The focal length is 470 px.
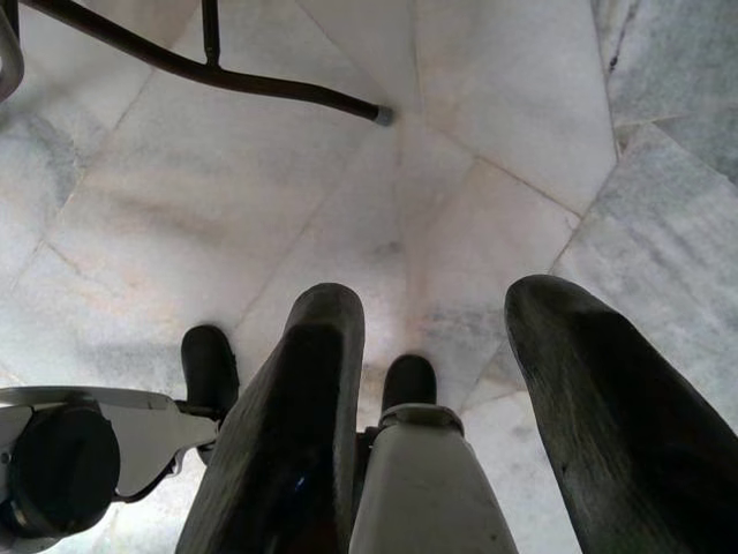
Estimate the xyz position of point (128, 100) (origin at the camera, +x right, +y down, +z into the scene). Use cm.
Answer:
(-34.8, -24.8, 67.5)

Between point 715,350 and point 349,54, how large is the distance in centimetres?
63.7

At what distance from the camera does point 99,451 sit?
344 millimetres

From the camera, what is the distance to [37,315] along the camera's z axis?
2.227 feet

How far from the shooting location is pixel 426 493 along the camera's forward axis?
192 mm

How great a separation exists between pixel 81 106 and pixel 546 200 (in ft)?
2.224

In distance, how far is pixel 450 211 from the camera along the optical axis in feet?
2.109

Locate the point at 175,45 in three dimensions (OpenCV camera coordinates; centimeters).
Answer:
(-27.7, -32.6, 66.9)

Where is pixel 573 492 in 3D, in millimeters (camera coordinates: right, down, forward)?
(31, 33, 71)

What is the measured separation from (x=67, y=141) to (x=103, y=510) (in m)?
0.559

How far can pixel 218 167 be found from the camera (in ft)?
2.179

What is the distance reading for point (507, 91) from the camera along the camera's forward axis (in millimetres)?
645

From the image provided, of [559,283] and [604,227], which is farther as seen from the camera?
[604,227]

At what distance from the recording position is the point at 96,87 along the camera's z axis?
67.8 cm

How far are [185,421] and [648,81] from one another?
733 mm

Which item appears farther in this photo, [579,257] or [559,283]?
[579,257]

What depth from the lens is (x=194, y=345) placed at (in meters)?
0.645

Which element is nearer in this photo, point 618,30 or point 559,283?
point 559,283

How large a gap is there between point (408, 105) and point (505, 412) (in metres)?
0.440

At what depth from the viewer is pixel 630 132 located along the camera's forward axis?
2.092 ft

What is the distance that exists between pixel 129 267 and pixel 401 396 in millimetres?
427
